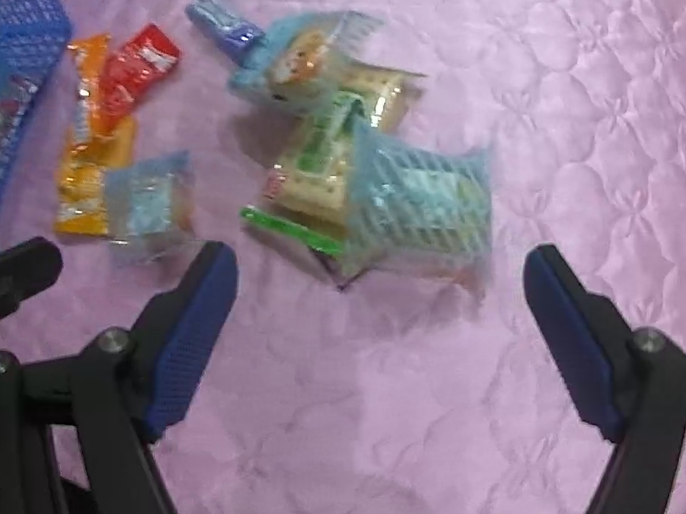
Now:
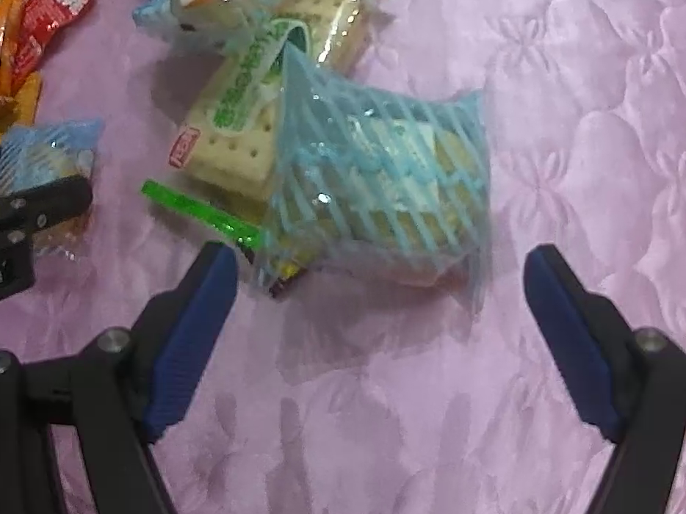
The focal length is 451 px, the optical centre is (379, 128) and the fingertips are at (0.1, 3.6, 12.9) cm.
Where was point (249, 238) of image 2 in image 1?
[329, 248]
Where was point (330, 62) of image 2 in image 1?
[381, 125]
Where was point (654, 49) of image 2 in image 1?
[620, 113]
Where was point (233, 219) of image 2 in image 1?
[315, 234]
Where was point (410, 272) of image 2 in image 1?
[438, 270]
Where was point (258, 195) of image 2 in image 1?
[334, 219]
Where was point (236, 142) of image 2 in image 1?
[317, 181]
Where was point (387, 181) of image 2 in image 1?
[427, 209]
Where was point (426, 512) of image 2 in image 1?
[446, 446]
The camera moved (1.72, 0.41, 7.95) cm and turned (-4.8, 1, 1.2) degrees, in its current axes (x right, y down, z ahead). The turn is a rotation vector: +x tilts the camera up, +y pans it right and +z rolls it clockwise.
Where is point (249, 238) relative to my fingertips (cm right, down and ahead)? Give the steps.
Same point in image 1: (329, 248)
Lens distortion: too large to triangulate
Depth by eye ≈ 15.5 cm
Right of the camera ≈ -4.7 cm
Down from the camera ≈ 4.0 cm
From the fingertips = (right, down, depth) - fingertips = (-4.7, 4.0, 15.5) - (0.1, 3.6, 12.9) = (-4.8, 0.4, 2.6) cm
Is that point where the fingertips would close? no
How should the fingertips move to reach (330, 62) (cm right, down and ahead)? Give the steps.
Same point in image 1: (381, 125)
Lens distortion: small
Without the rotation = (381, 125) rotated by (4.8, -1, -1.2) degrees = (373, 87)
Disparity in x = 373 - 330 = 43 px
Pixels from centre = 373 - 379 = -6 px
Depth = (focal length * move right - pixels from centre * move ahead) / disparity = (451 * 1.72 - (-6) * 7.95) / 43 = (775.72 - (-47.7)) / 43 = 823.42 / 43 = 19.1 cm
Right of the camera = (x - centre x) * depth / focal length = (330 - 379) * 19.1 / 451 = -2.1 cm
Down from the camera = (y - centre y) * depth / focal length = (62 - 128) * 19.1 / 451 = -2.8 cm
From the fingertips = (right, down, depth) - fingertips = (-2.1, -2.8, 19.1) - (0.1, 3.6, 12.9) = (-2.2, -6.4, 6.2) cm
Is that point where the fingertips would close? no
